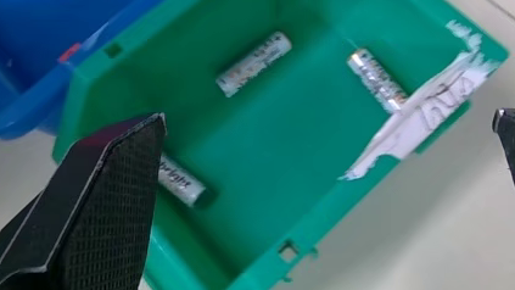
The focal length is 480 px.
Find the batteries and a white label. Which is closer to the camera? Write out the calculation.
Batteries: pixel (253, 63), depth: about 26.0 cm
White label: pixel (423, 116), depth: about 18.7 cm
Depths: 18.7 < 26.0
Closer to the camera: white label
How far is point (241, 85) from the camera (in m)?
0.261
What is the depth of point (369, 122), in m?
0.251
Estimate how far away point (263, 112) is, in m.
0.259
